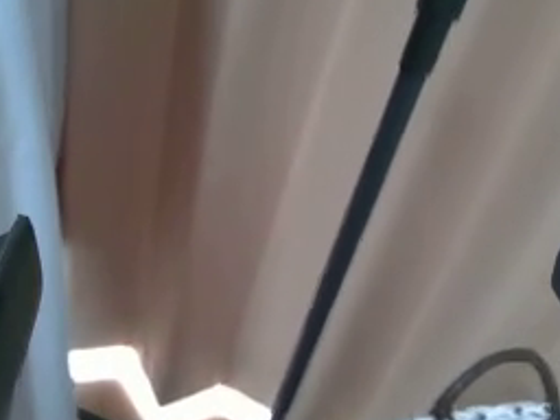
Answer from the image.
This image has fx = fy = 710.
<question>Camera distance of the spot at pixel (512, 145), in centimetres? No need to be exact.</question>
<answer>approximately 78 cm</answer>
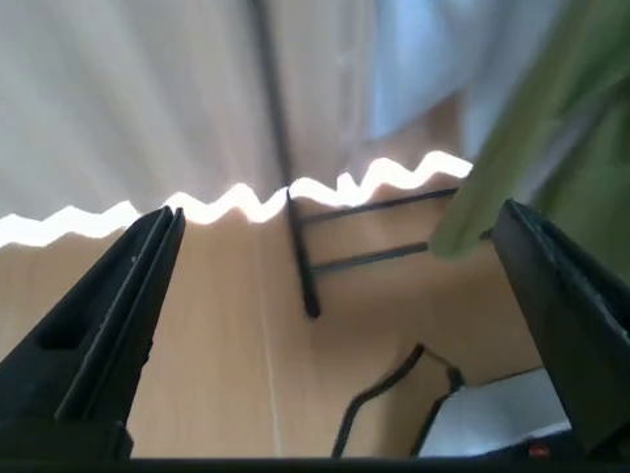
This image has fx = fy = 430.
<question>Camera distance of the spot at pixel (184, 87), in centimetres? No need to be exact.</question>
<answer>approximately 91 cm</answer>
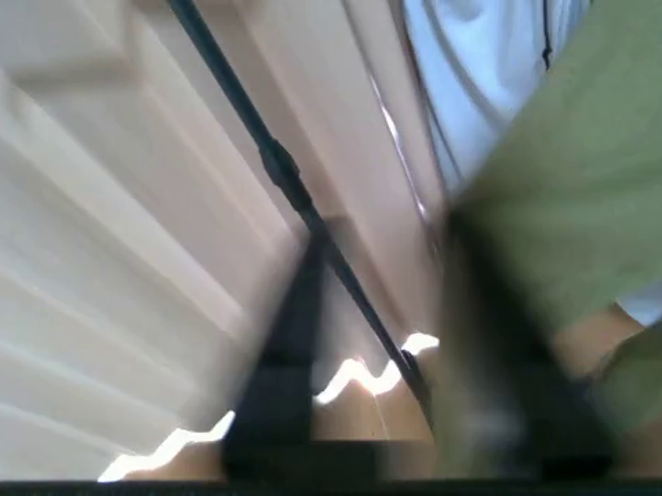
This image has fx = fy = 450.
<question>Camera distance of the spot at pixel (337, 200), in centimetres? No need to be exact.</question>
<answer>approximately 85 cm</answer>
